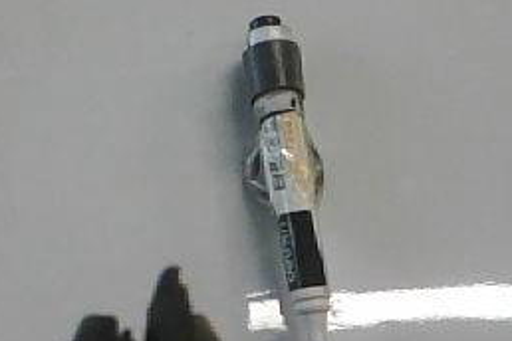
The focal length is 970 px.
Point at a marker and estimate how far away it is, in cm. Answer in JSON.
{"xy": [286, 167], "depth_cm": 36.1}
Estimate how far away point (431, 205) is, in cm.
37.8
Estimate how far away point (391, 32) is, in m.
0.395
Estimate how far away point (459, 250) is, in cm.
37.3
